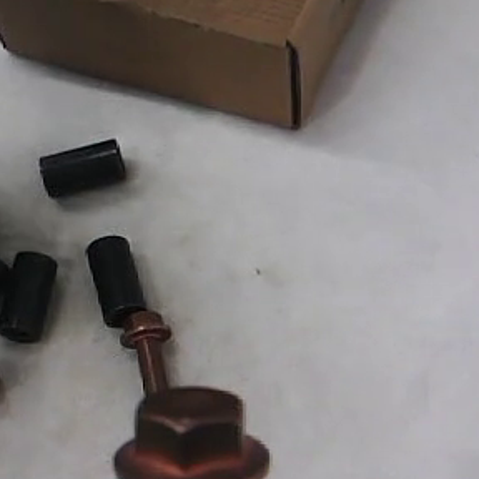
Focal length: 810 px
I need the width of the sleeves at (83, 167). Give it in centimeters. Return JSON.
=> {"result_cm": 1.6}
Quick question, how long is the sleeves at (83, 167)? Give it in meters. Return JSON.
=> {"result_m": 0.032}
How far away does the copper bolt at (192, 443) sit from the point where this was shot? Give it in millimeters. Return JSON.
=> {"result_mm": 95}
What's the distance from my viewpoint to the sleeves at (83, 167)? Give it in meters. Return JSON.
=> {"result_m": 0.315}
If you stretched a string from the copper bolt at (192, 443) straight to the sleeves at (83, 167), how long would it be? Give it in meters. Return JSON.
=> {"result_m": 0.238}
